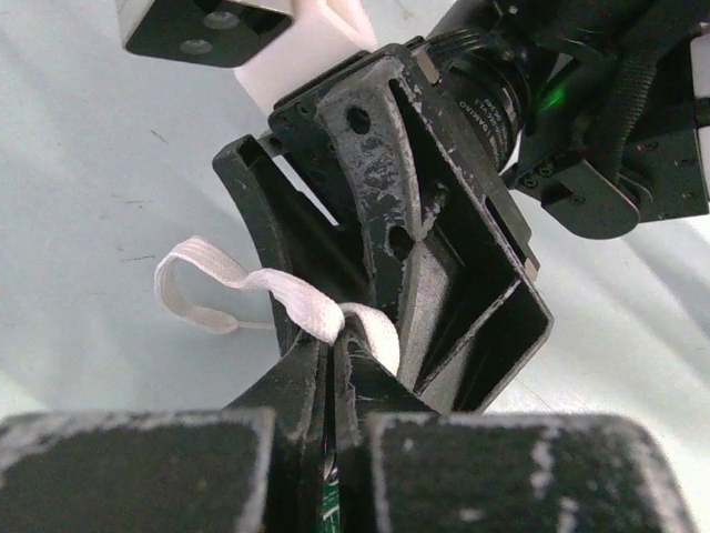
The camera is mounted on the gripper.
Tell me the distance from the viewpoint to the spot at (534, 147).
The camera is 210 mm from the spot at (534, 147).
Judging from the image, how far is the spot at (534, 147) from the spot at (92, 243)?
About 202 mm apart.
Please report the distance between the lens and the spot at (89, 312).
203 mm from the camera.
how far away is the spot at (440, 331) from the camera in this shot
It's roughly 148 mm from the lens.
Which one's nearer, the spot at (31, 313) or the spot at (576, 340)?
I'd say the spot at (31, 313).
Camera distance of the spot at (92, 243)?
The spot at (92, 243) sits about 212 mm away.
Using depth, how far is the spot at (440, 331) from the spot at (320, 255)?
Around 53 mm, point to point.
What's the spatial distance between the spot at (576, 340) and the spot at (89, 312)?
Best guess: 299 mm.
